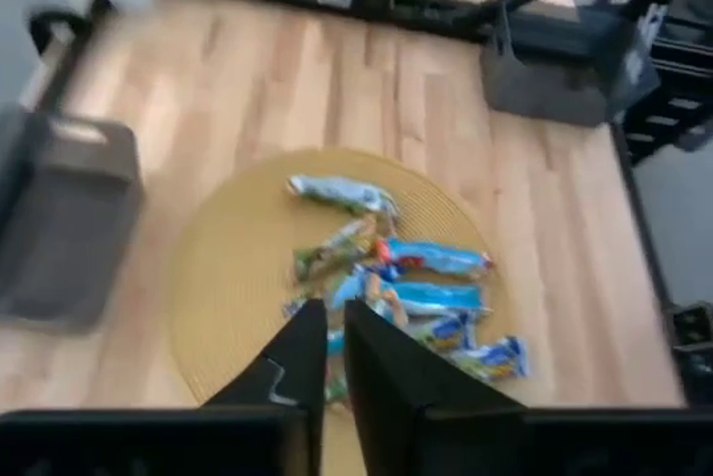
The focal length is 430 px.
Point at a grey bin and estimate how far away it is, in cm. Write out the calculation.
Pixel: (16, 253)
Endpoints: (7, 317), (42, 113)
Size in the image = √((42 - 7)² + (317 - 113)²) = 207 px
Real size ≈ 19.9 cm
Depth = focal length · real size / size in the image = 430 · 19.9 / 207 = 41.3 cm
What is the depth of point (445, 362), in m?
0.072
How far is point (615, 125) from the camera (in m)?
0.608
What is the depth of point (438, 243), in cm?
48.1
